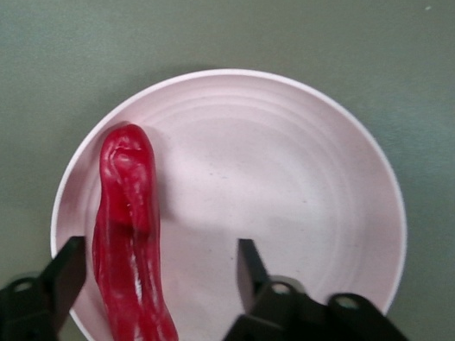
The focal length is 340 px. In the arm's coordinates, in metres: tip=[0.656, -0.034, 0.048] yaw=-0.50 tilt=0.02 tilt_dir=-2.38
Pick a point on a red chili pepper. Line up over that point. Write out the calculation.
Red chili pepper: at (126, 233)
Where the gripper would land: (163, 247)
Gap right in the image ~ -0.019 m
Gap up in the image ~ 0.011 m
Image right, in the arm's axes = (cos(yaw), sin(yaw)) = (cos(-0.50), sin(-0.50)) = (0.878, -0.479)
Image up, in the arm's axes = (-sin(yaw), cos(yaw)) = (0.479, 0.878)
Move = gap right * image right + gap up * image up = -0.019 * (0.878, -0.479) + 0.011 * (0.479, 0.878) = (-0.011, 0.019) m
New position = tip + move = (0.656, -0.034) + (-0.011, 0.019) = (0.645, -0.015) m
Distance to move = sqrt((-0.011)**2 + 0.019**2) = 0.022 m
Lined up before the move (within 0.02 m)? 0.022 >= 0.02, so no
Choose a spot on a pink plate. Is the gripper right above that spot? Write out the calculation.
Pink plate: at (264, 161)
Where the gripper would land: (163, 247)
Gap right in the image ~ 0.060 m
Gap up in the image ~ 0.043 m
Image right, in the arm's axes = (cos(yaw), sin(yaw)) = (cos(-0.50), sin(-0.50)) = (0.878, -0.479)
Image up, in the arm's axes = (-sin(yaw), cos(yaw)) = (0.479, 0.878)
Move = gap right * image right + gap up * image up = 0.060 * (0.878, -0.479) + 0.043 * (0.479, 0.878) = (0.073, 0.009) m
New position = tip + move = (0.656, -0.034) + (0.073, 0.009) = (0.729, -0.025) m
Distance to move = sqrt(0.073**2 + 0.009**2) = 0.074 m
Lined up (within 0.02 m)? 0.074 >= 0.02, so no
